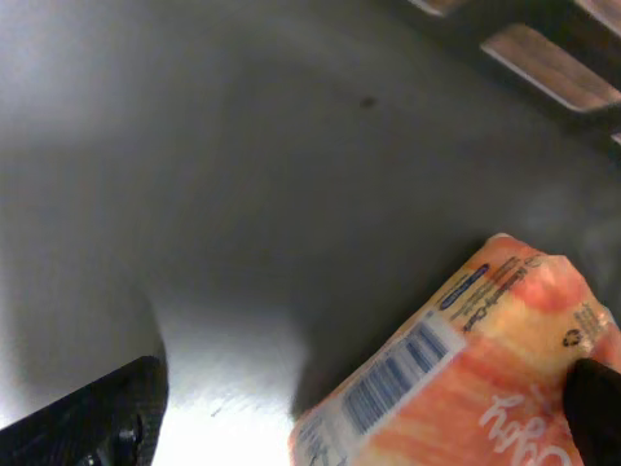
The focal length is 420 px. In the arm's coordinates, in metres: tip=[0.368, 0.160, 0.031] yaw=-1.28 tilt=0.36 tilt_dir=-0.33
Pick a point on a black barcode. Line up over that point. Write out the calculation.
Black barcode: pixel (418, 351)
Where the gripper would land: (358, 382)
Error right in the image ≈ 0.012 m
Error up in the image ≈ 0.009 m
Image right, in the arm's axes = (cos(yaw), sin(yaw)) = (cos(-1.28), sin(-1.28)) = (0.287, -0.958)
Image up, in the arm's axes = (-sin(yaw), cos(yaw)) = (0.958, 0.287)
Move = error right × image right + error up × image up = 0.012 × (0.287, -0.958) + 0.009 × (0.958, 0.287) = (0.012, -0.009) m
Goal = tip + move = (0.368, 0.160) + (0.012, -0.009) = (0.380, 0.151) m
Length of the move = √(0.012² + (-0.009)²) = 0.015 m
Lined up already (within 0.02 m)? 0.015 < 0.02, so yes
